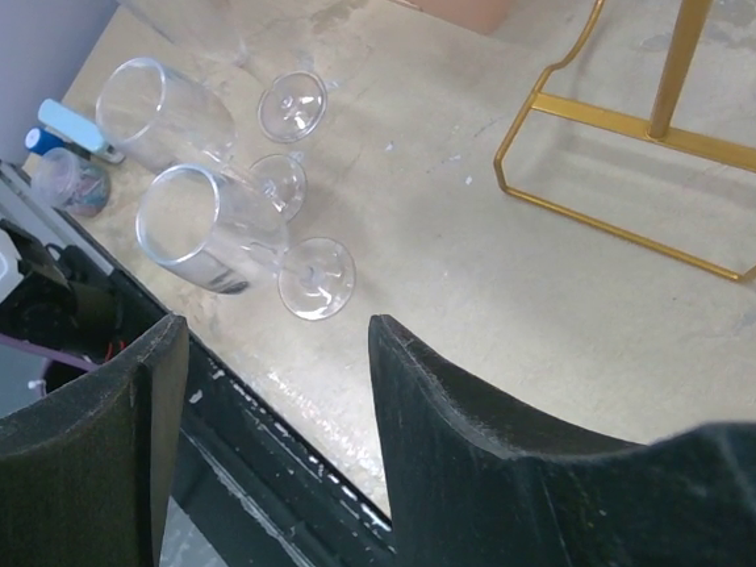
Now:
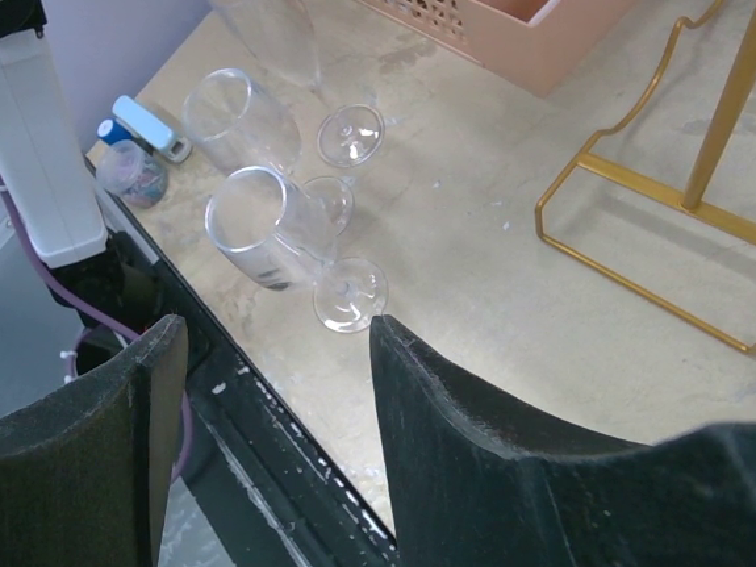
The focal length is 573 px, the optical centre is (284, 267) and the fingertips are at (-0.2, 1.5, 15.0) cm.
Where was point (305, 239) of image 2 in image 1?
[251, 231]
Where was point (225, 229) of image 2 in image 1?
[159, 241]
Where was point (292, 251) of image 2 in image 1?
[241, 248]
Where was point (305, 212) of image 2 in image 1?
[244, 204]
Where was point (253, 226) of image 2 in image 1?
[192, 229]
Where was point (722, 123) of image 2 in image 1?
[686, 33]
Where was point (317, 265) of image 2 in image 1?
[272, 255]
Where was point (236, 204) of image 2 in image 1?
[166, 210]
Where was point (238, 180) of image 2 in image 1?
[164, 183]
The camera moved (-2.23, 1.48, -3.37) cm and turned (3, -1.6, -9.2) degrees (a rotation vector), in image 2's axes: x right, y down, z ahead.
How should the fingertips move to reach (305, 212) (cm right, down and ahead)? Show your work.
In image 1: (244, 204)
Lens distortion: small
Corrected for the turn = (244, 204) rotated by (-3, 1.6, 9.2) degrees = (268, 230)
Parallax in x = 268 - 305 = -37 px
Pixels from centre = 268 - 284 = -16 px
Depth = (focal length × move right - pixels from centre × move ahead) / parallax = (573 × (-2.23) - (-16) × (-3.37)) / (-37) = (-1277.79 - 53.92) / (-37) = -1331.71 / (-37) = 36.0 cm
Right of the camera = (x - centre x) × depth / focal length = (305 - 284) × 36.0 / 573 = 1.3 cm
Down from the camera = (y - centre y) × depth / focal length = (212 - 267) × 36.0 / 573 = -3.5 cm
Offset = (right, down, depth) - fingertips = (1.3, -3.5, 36.0) - (-0.2, 1.5, 15.0) = (1.5, -5.0, 21.0) cm
Would closing now pinch that exact spot? no
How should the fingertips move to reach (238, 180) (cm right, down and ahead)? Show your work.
In image 1: (164, 183)
Lens distortion: small
Corrected for the turn = (164, 183) rotated by (-3, 1.6, 9.2) degrees = (194, 197)
Parallax in x = 194 - 238 = -44 px
Pixels from centre = 194 - 284 = -90 px
Depth = (focal length × move right - pixels from centre × move ahead) / parallax = (573 × (-2.23) - (-90) × (-3.37)) / (-44) = (-1277.79 - 303.3) / (-44) = -1581.09 / (-44) = 35.9 cm
Right of the camera = (x - centre x) × depth / focal length = (238 - 284) × 35.9 / 573 = -2.9 cm
Down from the camera = (y - centre y) × depth / focal length = (180 - 267) × 35.9 / 573 = -5.5 cm
Offset = (right, down, depth) - fingertips = (-2.9, -5.5, 35.9) - (-0.2, 1.5, 15.0) = (-2.7, -7.0, 20.9) cm
Would closing now pinch that exact spot? no
